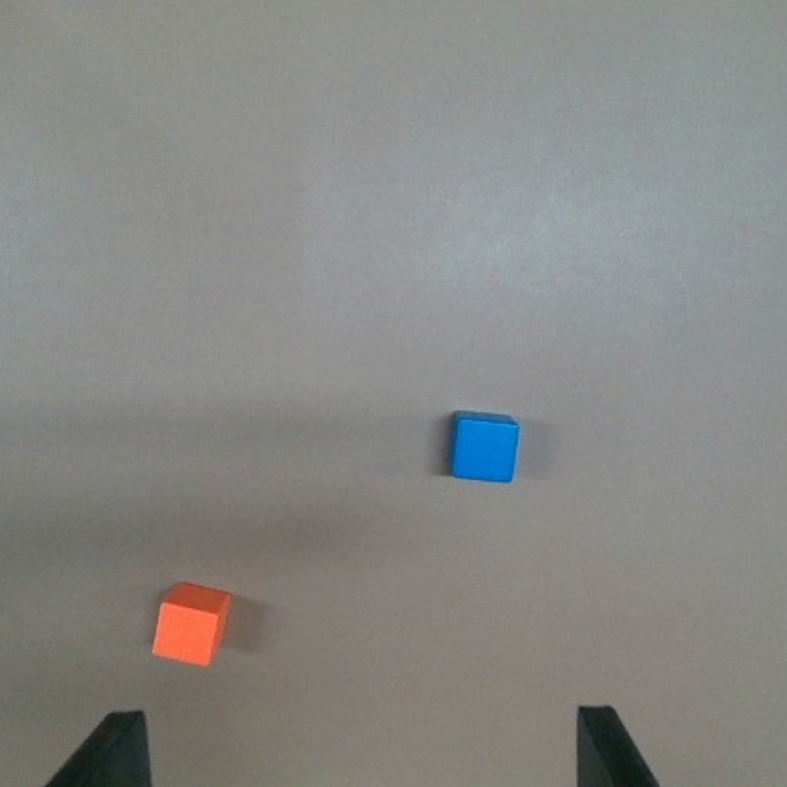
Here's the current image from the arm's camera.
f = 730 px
remaining stroke from fingertips to the blue block	43 cm
end effector lateral offset to the blue block	7 cm to the right
Wrist image vertical direction from the gripper's centerline for the blue block	up
